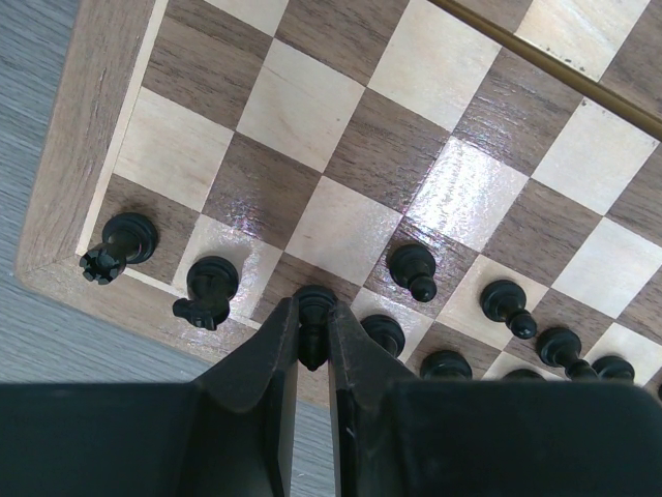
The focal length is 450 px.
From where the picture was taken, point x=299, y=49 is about 131 mm away.
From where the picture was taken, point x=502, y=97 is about 138 mm away.
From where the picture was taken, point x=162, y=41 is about 129 mm away.
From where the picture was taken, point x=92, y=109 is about 135 mm away.
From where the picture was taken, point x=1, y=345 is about 193 mm away.
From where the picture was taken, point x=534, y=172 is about 147 mm away.
